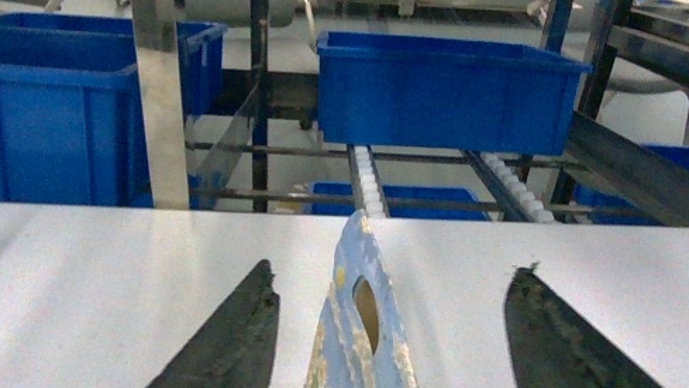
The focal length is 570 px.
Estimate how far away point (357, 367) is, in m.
0.295
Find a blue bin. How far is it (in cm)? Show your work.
Position in the image: (393, 91)
Opposite edges: (319, 85), (572, 103)
Apparent size = sqrt((572 - 319)^2 + (103 - 85)^2) = 254 px
Physical size ≈ 44.6 cm
Depth = focal length * physical size / apparent size = 570 * 44.6 / 254 = 100.1 cm
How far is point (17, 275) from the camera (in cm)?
48.6
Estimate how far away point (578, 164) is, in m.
1.072
